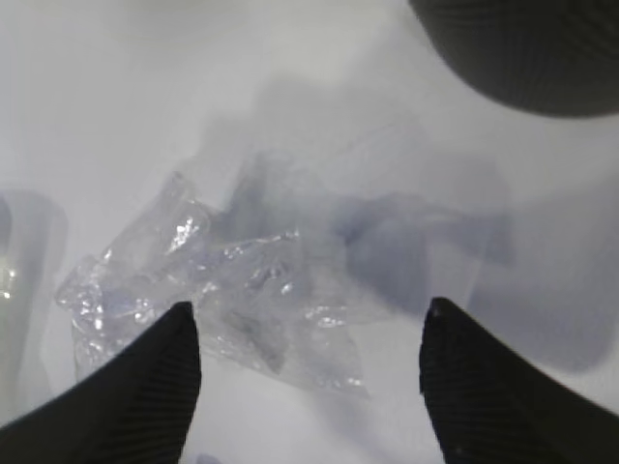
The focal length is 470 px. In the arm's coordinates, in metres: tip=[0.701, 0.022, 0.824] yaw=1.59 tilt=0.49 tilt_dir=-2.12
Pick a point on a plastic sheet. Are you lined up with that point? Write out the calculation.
Plastic sheet: pixel (208, 295)
Going straight down, the gripper lands at: (341, 281)
Offset right in the image ≈ -0.045 m
Offset up in the image ≈ -0.009 m
Image right, in the arm's axes = (cos(yaw), sin(yaw)) = (cos(1.59), sin(1.59)) = (-0.019, 1.000)
Image up, in the arm's axes = (-sin(yaw), cos(yaw)) = (-1.000, -0.019)
Move = offset right · image right + offset up · image up = -0.045 · (-0.019, 1.000) + (-0.009) · (-1.000, -0.019) = (0.010, -0.045) m
New position = tip + move = (0.701, 0.022) + (0.010, -0.045) = (0.711, -0.023) m
Distance to move = √(0.010² + (-0.045)²) = 0.046 m
Lined up (within 0.02 m)? 0.046 ≥ 0.02, so no
